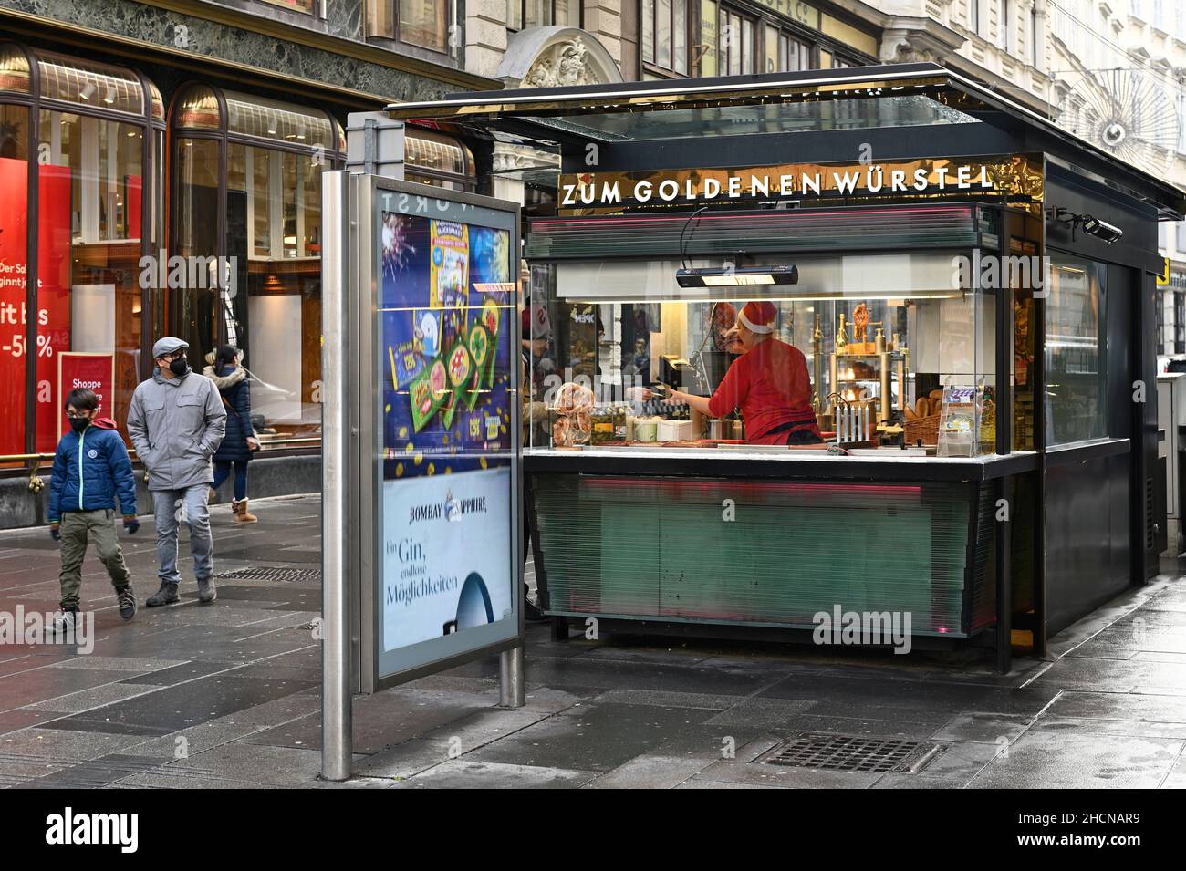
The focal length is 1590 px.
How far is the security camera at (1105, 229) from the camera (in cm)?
1065.6
